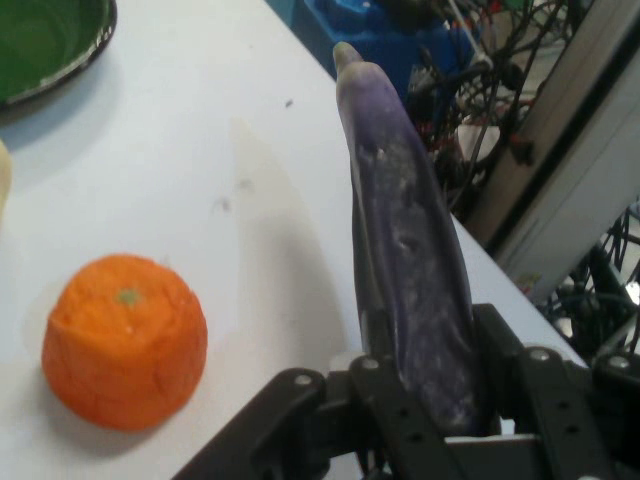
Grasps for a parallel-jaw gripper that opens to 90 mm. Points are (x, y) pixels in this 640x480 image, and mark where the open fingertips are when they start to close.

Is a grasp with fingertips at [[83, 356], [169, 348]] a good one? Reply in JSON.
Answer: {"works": false, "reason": "too_narrow"}

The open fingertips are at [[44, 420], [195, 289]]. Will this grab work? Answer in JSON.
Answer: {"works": true}

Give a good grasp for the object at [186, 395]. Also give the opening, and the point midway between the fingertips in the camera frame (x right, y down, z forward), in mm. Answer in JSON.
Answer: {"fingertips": [[14, 361], [229, 343]], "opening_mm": 82, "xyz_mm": [-78, 46, 245]}

